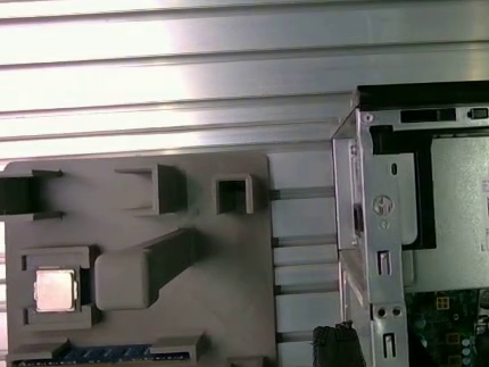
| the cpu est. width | 34 millimeters. |
